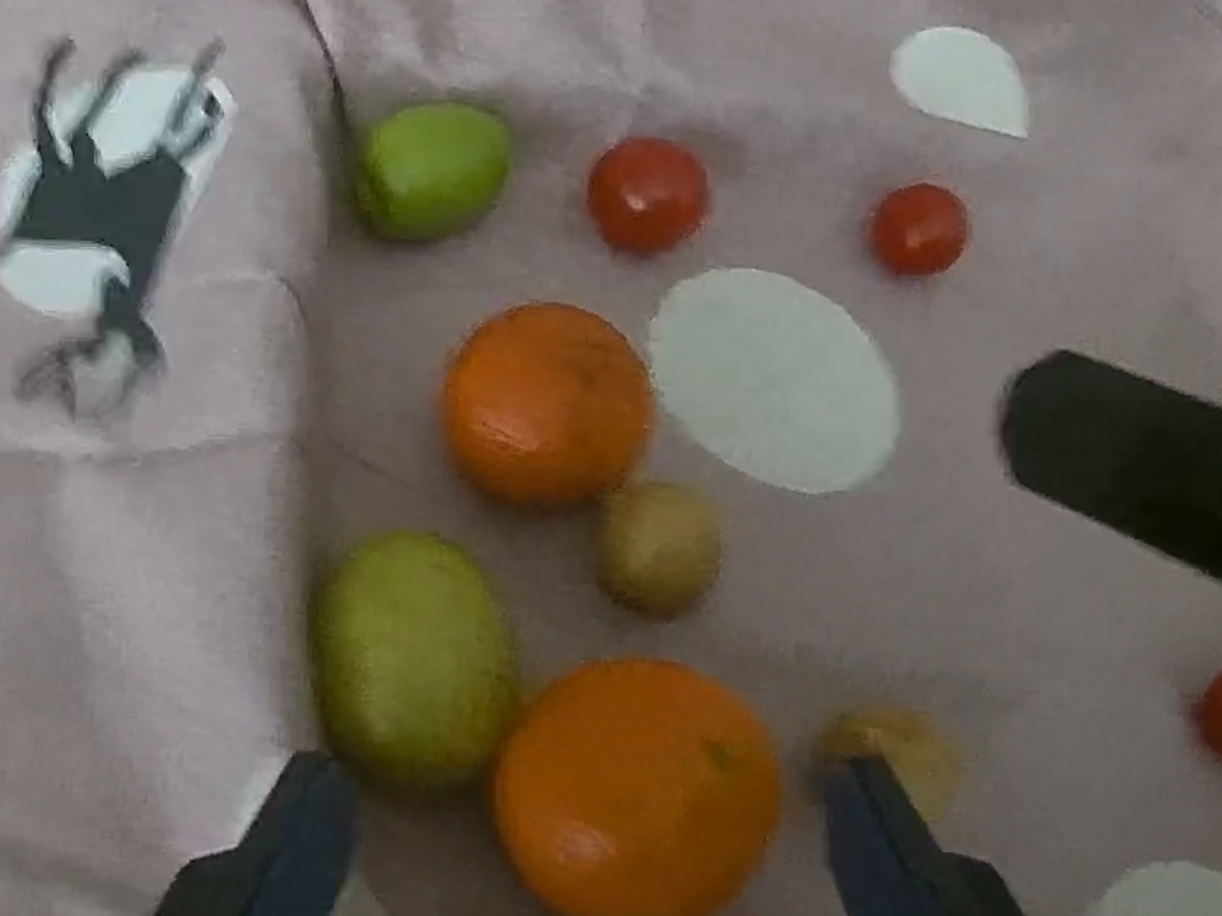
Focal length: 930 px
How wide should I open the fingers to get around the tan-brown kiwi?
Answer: approx. 1 inch
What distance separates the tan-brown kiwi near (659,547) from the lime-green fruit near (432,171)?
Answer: approx. 4 inches
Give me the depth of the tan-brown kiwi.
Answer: approx. 7 inches
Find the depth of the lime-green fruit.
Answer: approx. 8 inches
